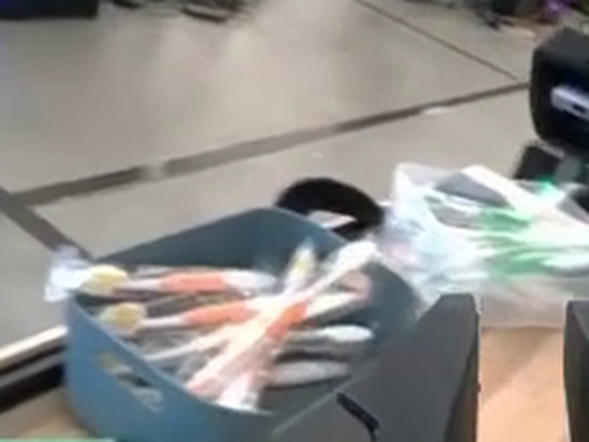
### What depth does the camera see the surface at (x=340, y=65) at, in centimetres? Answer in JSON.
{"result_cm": 472.6}

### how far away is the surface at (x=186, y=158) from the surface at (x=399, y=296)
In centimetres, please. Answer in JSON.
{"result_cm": 253.6}

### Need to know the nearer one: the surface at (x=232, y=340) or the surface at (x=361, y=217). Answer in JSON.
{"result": "surface at (x=232, y=340)"}

